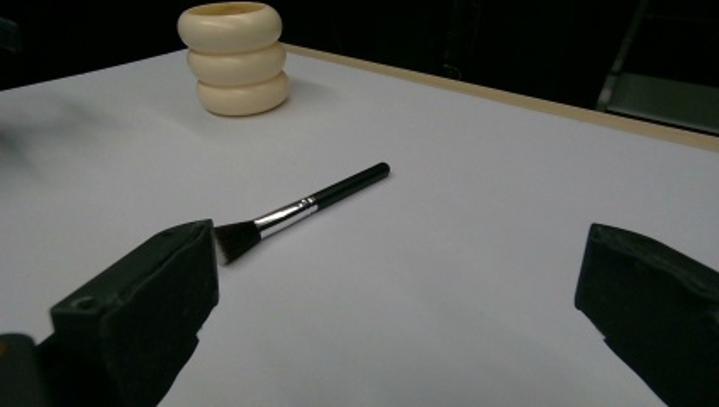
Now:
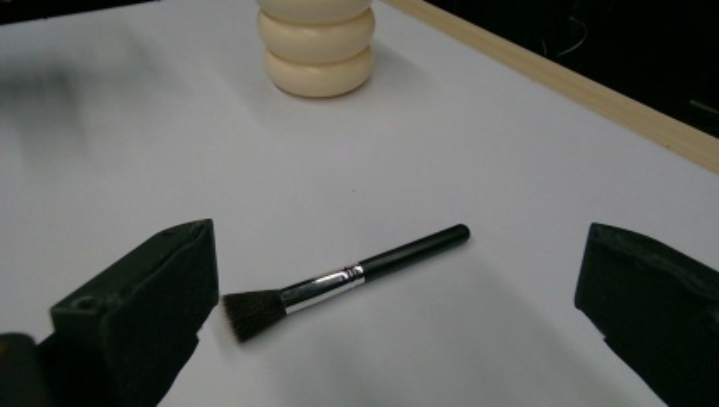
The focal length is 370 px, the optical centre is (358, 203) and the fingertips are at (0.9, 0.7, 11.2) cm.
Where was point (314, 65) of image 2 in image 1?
[239, 87]
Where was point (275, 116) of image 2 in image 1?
[213, 131]
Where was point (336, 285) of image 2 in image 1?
[296, 212]
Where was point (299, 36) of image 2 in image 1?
[224, 64]
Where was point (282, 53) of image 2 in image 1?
[211, 80]
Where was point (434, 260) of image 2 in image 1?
[368, 190]
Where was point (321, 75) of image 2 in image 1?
[246, 95]
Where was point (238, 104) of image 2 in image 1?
[178, 128]
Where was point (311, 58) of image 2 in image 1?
[236, 81]
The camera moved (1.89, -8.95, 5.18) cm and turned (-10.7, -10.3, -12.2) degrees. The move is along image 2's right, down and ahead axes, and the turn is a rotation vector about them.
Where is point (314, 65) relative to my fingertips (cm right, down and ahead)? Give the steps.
Same point in image 1: (239, 87)
Lens distortion: small
Corrected for the turn = (239, 87) rotated by (10.7, 10.3, 12.2) degrees = (338, -6)
Disparity in y = -6 - 65 = -71 px
Pixels from centre = -6 - 203 = -209 px
Depth = (focal length * move down - pixels from centre * move ahead) / disparity = (370 * (-8.95) - (-209) * 5.18) / (-71) = (-3311.5 - (-1082.62)) / (-71) = -2228.88 / (-71) = 31.4 cm
Right of the camera = (x - centre x) * depth / focal length = (314 - 358) * 31.4 / 370 = -3.7 cm
Down from the camera = (y - centre y) * depth / focal length = (65 - 203) * 31.4 / 370 = -11.7 cm
From the fingertips = (right, down, depth) - fingertips = (-3.7, -11.7, 31.4) - (0.9, 0.7, 11.2) = (-4.6, -12.4, 20.2) cm
Between the fingers? no
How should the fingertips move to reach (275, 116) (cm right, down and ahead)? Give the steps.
Same point in image 1: (213, 131)
Lens distortion: small
Corrected for the turn = (213, 131) rotated by (10.7, 10.3, 12.2) degrees = (304, 39)
Disparity in y = 39 - 116 = -77 px
Pixels from centre = 39 - 203 = -164 px
Depth = (focal length * move down - pixels from centre * move ahead) / disparity = (370 * (-8.95) - (-164) * 5.18) / (-77) = (-3311.5 - (-849.52)) / (-77) = -2461.98 / (-77) = 32.0 cm
Right of the camera = (x - centre x) * depth / focal length = (275 - 358) * 32.0 / 370 = -7.2 cm
Down from the camera = (y - centre y) * depth / focal length = (116 - 203) * 32.0 / 370 = -7.5 cm
From the fingertips = (right, down, depth) - fingertips = (-7.2, -7.5, 32.0) - (0.9, 0.7, 11.2) = (-8.1, -8.2, 20.8) cm
Between the fingers? no
